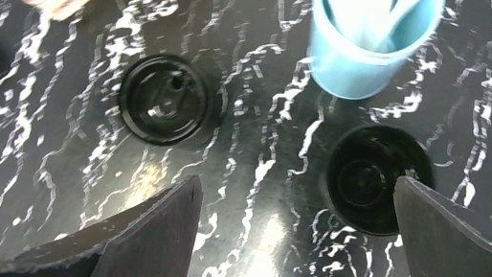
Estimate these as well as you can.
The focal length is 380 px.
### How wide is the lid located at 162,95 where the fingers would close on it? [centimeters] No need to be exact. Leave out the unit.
8

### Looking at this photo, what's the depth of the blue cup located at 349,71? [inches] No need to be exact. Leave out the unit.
14

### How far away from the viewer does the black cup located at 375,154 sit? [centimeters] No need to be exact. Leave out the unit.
37

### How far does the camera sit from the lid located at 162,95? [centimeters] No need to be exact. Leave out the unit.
38

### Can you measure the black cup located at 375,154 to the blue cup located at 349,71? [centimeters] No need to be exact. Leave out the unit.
9

